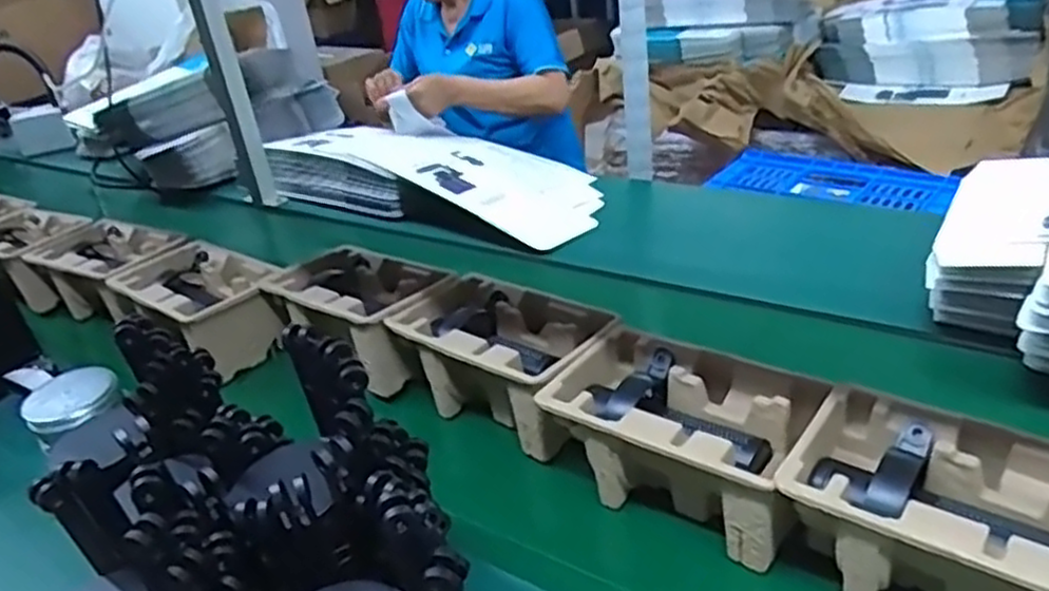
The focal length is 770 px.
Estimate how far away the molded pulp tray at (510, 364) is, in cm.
84.0
